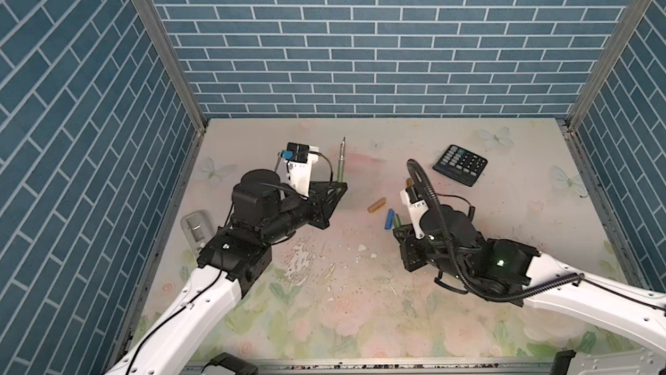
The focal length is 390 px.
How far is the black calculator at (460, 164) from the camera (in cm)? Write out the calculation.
Opposite edges: (441, 154), (480, 174)
Actual size ≈ 12.1 cm
Apparent size = √((480 − 441)² + (174 − 154)²) = 44 px
Depth = focal length × actual size ÷ apparent size = 390 × 12.1 ÷ 44 = 107.2 cm
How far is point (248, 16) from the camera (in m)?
0.99
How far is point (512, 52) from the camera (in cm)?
107.6
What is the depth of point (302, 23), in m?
1.01
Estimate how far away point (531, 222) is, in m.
1.02
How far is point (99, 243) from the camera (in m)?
0.81
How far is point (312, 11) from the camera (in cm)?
98.5
